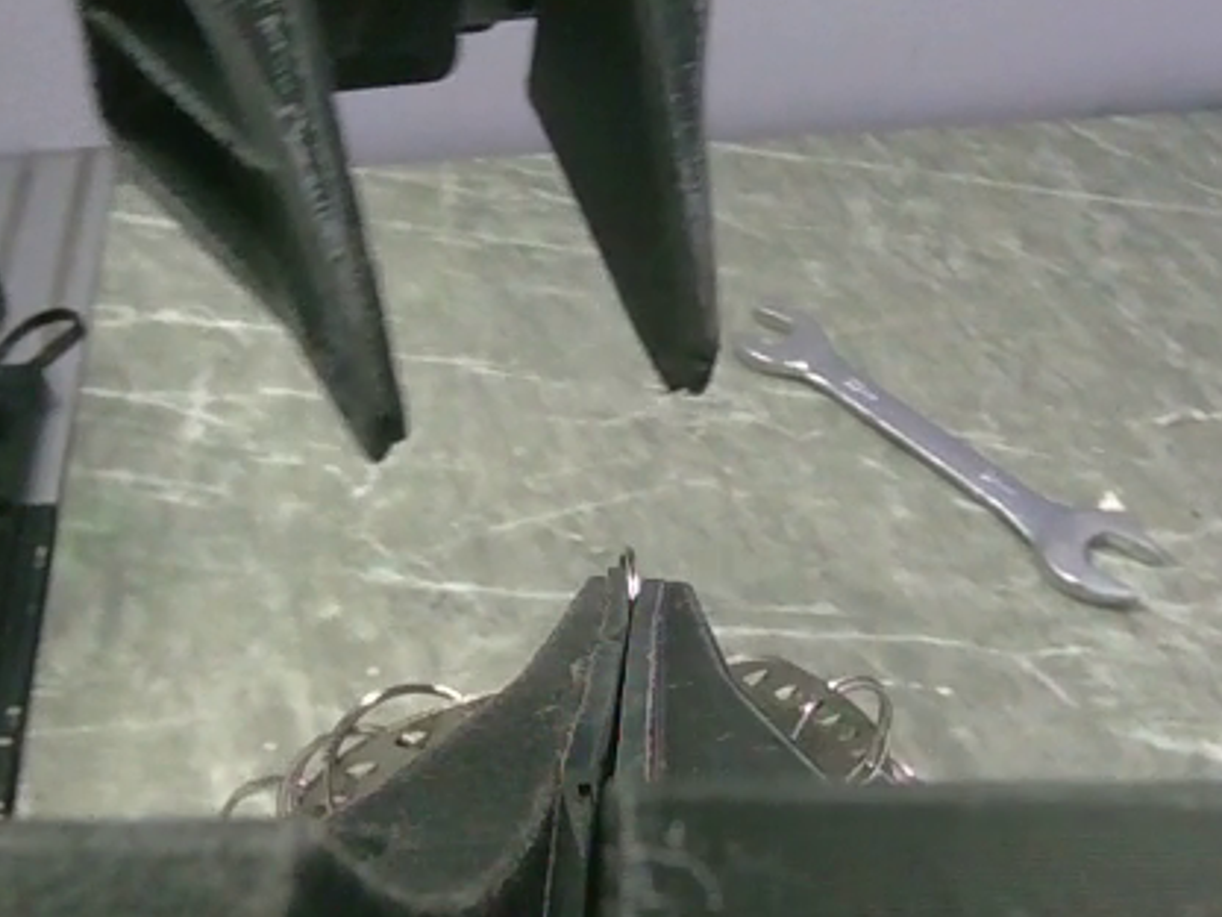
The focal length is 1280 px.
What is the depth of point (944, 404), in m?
0.595
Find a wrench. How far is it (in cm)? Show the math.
Position in the image: (785, 354)
Edges: (752, 339), (1093, 552)
Apparent size = √((1093 − 752)² + (552 − 339)²) = 402 px
Real size ≈ 18.8 cm
Distance from the camera = focal length × real size ÷ apparent size = 1280 × 18.8 ÷ 402 = 59.9 cm
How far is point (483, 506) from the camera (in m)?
0.529
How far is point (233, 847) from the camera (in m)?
0.033
